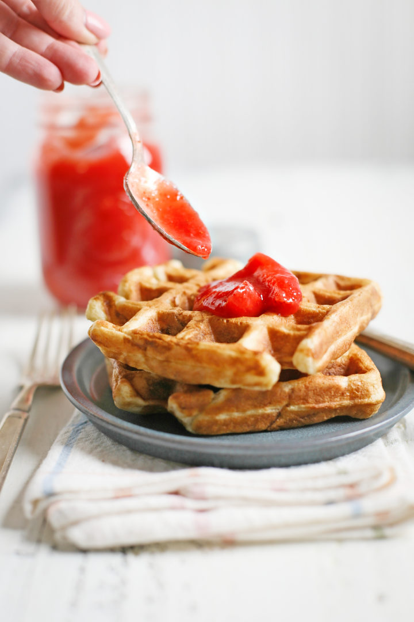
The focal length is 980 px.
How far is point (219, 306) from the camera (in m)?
0.418
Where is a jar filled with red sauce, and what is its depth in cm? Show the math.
Position in the image: (91, 196)
Endpoints: (85, 306), (92, 91)
Size in the image = √((92 − 85)² + (306 − 91)²) = 215 px
Physical size ≈ 13.0 cm
Distance = focal length × physical size ÷ size in the image = 980 × 13.0 ÷ 215 = 59.3 cm
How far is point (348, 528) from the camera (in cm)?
36.1
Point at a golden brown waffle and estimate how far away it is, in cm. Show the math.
Position in the image: (226, 341)
Endpoints: (92, 326), (365, 326)
Size in the image = 365 − 92 = 273 px
Physical size ≈ 11.4 cm
Distance = focal length × physical size ÷ size in the image = 980 × 11.4 ÷ 273 = 40.9 cm
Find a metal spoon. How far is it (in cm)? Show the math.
Position in the image: (155, 185)
Endpoints: (83, 45), (203, 258)
Size in the image = √((203 − 83)² + (258 − 45)²) = 244 px
Physical size ≈ 11.5 cm
Distance = focal length × physical size ÷ size in the image = 980 × 11.5 ÷ 244 = 46.2 cm
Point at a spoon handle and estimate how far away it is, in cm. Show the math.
Position in the image: (117, 99)
Endpoints: (91, 45), (142, 160)
Size in the image = √((142 − 91)² + (160 − 45)²) = 126 px
Physical size ≈ 6.0 cm
Distance = focal length × physical size ÷ size in the image = 980 × 6.0 ÷ 126 = 46.7 cm
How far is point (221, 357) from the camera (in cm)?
38.3
